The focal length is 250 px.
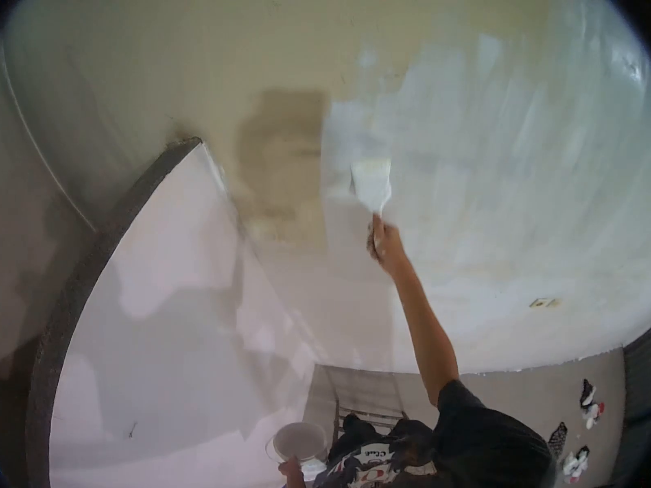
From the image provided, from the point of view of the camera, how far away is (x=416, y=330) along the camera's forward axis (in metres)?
0.408

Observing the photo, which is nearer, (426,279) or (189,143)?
(189,143)

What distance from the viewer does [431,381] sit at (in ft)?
1.216

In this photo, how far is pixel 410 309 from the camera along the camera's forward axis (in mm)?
421

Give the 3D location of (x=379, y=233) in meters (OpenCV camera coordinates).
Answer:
(0.102, -0.021, 0.473)

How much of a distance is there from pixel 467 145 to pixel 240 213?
2.040 feet

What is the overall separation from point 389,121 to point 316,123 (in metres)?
0.143

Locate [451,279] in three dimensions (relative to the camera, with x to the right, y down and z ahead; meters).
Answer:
(0.429, 0.120, 0.774)

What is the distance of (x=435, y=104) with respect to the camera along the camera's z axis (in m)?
0.384

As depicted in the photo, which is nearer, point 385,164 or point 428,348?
point 428,348

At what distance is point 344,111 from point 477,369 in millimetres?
2293

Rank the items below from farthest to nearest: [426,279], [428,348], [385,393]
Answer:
1. [385,393]
2. [426,279]
3. [428,348]

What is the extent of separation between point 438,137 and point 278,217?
0.470 meters

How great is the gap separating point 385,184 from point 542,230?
531 mm

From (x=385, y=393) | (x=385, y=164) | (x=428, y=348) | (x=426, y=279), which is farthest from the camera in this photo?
(x=385, y=393)

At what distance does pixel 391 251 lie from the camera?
17.70 inches

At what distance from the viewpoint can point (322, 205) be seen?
654 mm

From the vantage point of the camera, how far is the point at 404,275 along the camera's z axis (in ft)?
1.421

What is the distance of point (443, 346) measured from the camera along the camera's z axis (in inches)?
14.85

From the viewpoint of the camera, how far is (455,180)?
50.0 centimetres

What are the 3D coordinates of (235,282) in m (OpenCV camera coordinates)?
(-0.286, 0.122, 0.756)

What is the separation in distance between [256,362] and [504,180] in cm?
106.9

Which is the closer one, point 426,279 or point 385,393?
point 426,279
